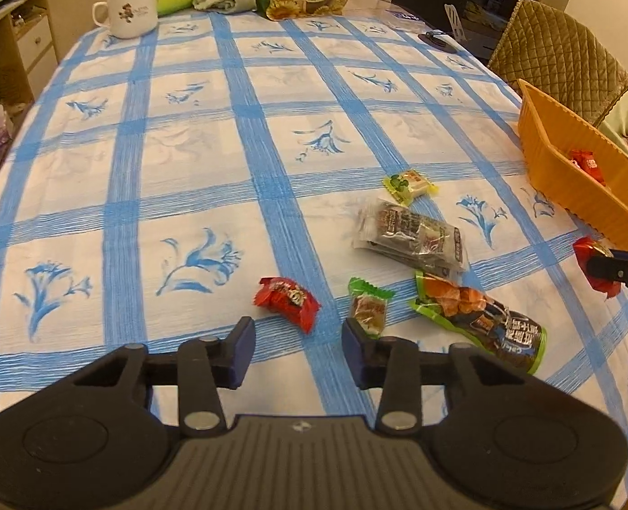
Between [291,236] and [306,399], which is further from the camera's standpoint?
[291,236]

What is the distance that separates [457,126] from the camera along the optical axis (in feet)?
1.193

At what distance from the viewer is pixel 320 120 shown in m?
0.314

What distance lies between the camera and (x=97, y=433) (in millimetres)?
49

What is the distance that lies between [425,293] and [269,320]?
0.340ft

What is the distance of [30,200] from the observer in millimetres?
207

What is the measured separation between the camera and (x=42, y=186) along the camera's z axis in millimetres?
217

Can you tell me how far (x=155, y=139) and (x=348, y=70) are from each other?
26.5cm

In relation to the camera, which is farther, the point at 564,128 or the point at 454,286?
the point at 564,128

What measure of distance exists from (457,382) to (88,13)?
1448 millimetres

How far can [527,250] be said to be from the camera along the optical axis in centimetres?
26.9

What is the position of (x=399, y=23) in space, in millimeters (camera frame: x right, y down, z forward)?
(187, -485, 572)

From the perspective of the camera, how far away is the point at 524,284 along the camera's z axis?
0.808 feet

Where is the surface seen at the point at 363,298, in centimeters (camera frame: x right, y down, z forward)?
(3.0, 2.6, 19.9)

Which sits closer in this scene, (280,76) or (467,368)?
(467,368)

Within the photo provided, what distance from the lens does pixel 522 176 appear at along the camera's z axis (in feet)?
1.095

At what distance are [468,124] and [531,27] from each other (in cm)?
74.6

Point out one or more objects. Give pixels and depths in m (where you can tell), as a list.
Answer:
- yellow-green candy (409, 184): 0.269 m
- white mug (131, 8): 0.341 m
- blue-checked cloth (201, 173): 0.250 m
- small red candy (287, 301): 0.185 m
- quilted chair (562, 51)
- green-wrapped candy (369, 306): 0.196 m
